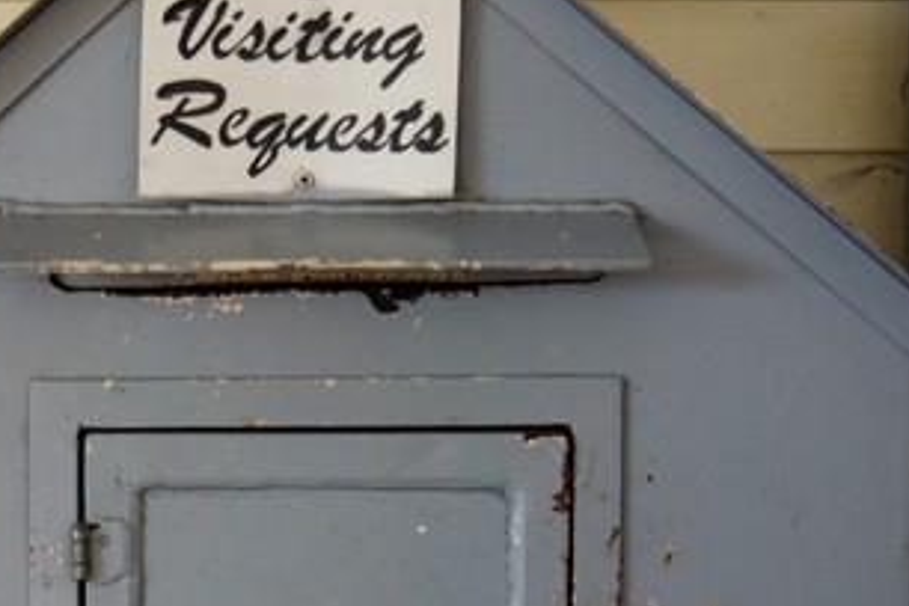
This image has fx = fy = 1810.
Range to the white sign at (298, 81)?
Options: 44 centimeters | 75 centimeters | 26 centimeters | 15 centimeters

75 centimeters

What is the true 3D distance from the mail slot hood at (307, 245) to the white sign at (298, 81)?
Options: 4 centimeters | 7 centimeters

7 centimeters

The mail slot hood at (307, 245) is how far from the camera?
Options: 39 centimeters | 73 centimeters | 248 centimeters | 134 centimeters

73 centimeters

